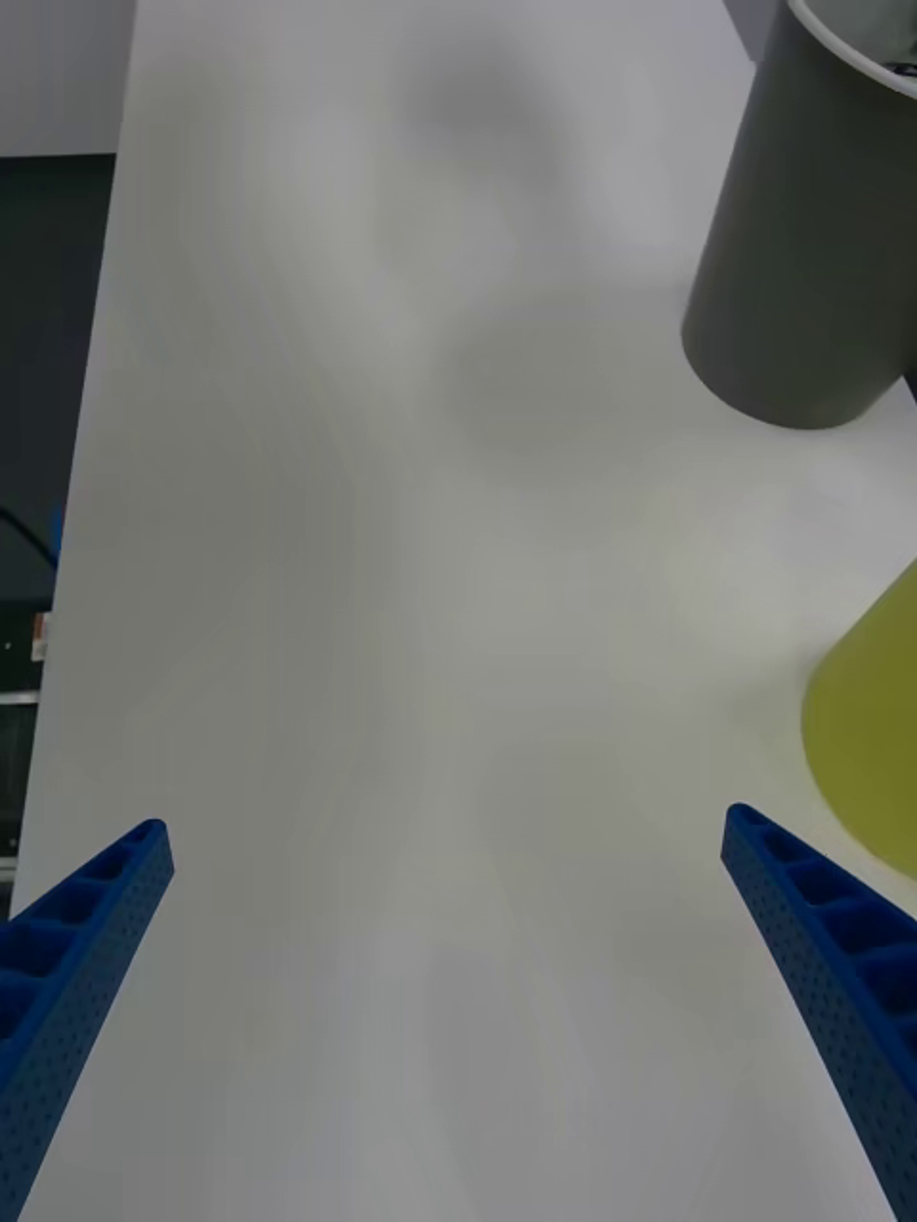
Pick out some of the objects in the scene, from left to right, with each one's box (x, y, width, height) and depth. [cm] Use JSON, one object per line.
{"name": "gray cup", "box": [682, 0, 235, 428], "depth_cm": 44.9}
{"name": "yellow-green cup", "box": [802, 561, 115, 317], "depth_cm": 37.0}

